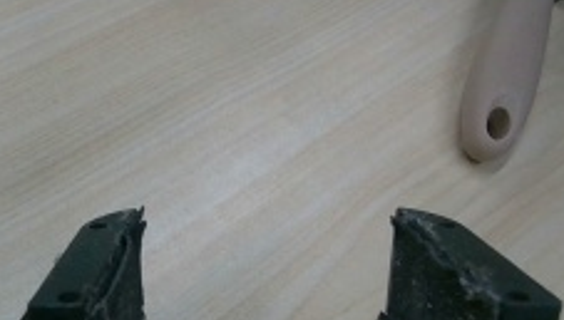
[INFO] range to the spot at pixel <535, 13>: 24.0 cm
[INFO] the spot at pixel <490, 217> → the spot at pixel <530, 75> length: 6.2 cm
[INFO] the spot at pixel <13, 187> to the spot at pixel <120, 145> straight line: 3.5 cm
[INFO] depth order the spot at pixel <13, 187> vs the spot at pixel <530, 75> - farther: the spot at pixel <530, 75>
